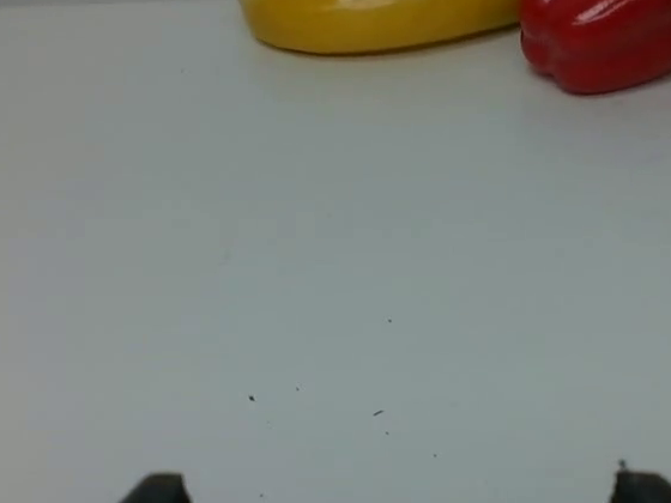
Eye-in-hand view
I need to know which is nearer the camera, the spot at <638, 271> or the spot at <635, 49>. spot at <638, 271>
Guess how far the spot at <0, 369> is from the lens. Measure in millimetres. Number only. 354
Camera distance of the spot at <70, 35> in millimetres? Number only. 536
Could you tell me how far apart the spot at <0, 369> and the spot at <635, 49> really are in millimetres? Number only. 278
